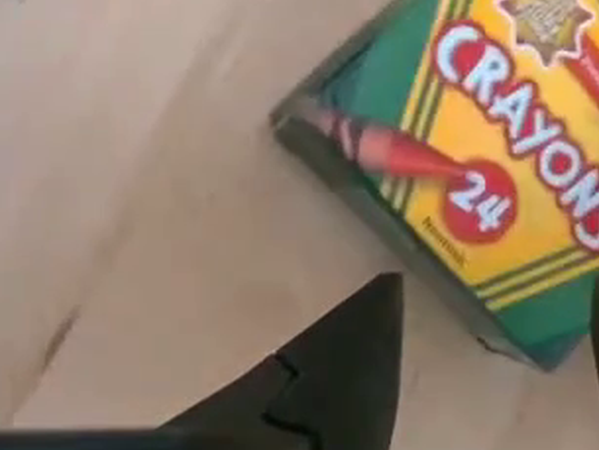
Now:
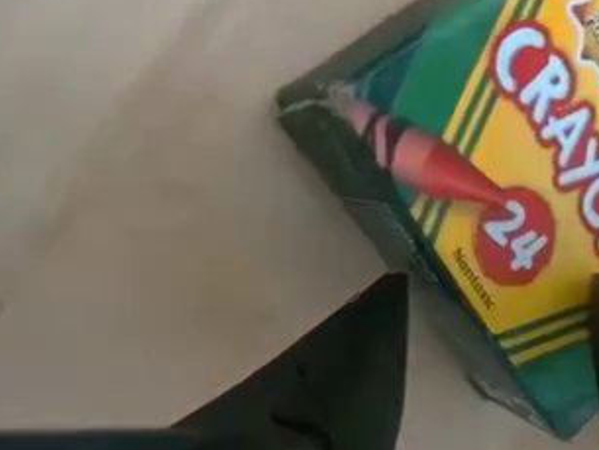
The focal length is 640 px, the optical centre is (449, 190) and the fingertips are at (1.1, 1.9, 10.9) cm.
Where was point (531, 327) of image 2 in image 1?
[504, 277]
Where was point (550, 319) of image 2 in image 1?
[523, 269]
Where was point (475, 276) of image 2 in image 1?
[445, 238]
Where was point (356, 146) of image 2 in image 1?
[329, 145]
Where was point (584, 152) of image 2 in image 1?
[532, 122]
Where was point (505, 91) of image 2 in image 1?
[450, 81]
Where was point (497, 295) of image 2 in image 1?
[469, 253]
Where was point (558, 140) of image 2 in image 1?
[506, 116]
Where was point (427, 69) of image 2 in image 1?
[377, 74]
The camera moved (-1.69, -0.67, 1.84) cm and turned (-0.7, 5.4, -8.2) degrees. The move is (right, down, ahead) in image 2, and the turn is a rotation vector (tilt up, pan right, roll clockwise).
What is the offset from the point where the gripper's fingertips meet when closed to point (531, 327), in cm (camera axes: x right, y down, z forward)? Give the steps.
Same point in image 1: (504, 277)
Lens distortion: small
Corrected for the turn = (504, 277) rotated by (0.7, -5.4, 8.2) degrees = (431, 271)
Disparity in x = 431 - 531 = -100 px
Pixels from centre = 431 - 449 = -18 px
Depth = (focal length * move right - pixels from centre * move ahead) / disparity = (640 * (-1.69) - (-18) * 1.84) / (-100) = (-1081.6 - (-33.12)) / (-100) = -1048.48 / (-100) = 10.5 cm
Right of the camera = (x - centre x) * depth / focal length = (531 - 449) * 10.5 / 640 = 1.3 cm
Down from the camera = (y - centre y) * depth / focal length = (327 - 190) * 10.5 / 640 = 2.2 cm
From the fingertips = (right, down, depth) - fingertips = (1.3, 2.2, 10.5) - (1.1, 1.9, 10.9) = (0.2, 0.3, -0.4) cm
Between the fingers? yes
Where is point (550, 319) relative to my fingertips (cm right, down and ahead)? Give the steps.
Same point in image 1: (523, 269)
Lens distortion: small
Corrected for the turn = (523, 269) rotated by (0.7, -5.4, 8.2) degrees = (451, 266)
Disparity in x = 451 - 550 = -99 px
Pixels from centre = 451 - 449 = 2 px
Depth = (focal length * move right - pixels from centre * move ahead) / disparity = (640 * (-1.69) - 2 * 1.84) / (-99) = (-1081.6 - 3.68) / (-99) = -1085.28 / (-99) = 11.0 cm
Right of the camera = (x - centre x) * depth / focal length = (550 - 449) * 11.0 / 640 = 1.7 cm
Down from the camera = (y - centre y) * depth / focal length = (319 - 190) * 11.0 / 640 = 2.2 cm
From the fingertips = (right, down, depth) - fingertips = (1.7, 2.2, 11.0) - (1.1, 1.9, 10.9) = (0.6, 0.3, 0.1) cm
Between the fingers? yes
